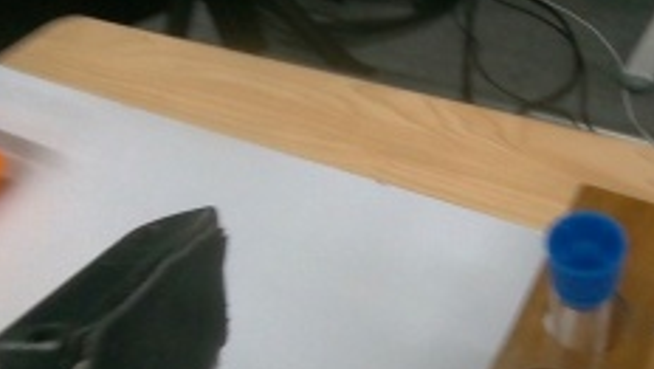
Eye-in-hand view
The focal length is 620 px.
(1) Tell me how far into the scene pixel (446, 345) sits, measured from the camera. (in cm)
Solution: around 24.9 centimeters
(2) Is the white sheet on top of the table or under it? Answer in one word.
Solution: On
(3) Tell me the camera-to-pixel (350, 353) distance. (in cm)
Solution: around 25.8 centimeters
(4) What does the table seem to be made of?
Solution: It seems to be made of light wood or a wood-look laminate.
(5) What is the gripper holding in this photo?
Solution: Nothing that can be seen.
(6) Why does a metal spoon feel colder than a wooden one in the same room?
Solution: Metal conducts heat away from your hand faster than wood does.
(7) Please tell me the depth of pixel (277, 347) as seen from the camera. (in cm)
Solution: around 26.9 centimeters
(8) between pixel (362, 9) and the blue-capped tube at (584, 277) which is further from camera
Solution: pixel (362, 9)
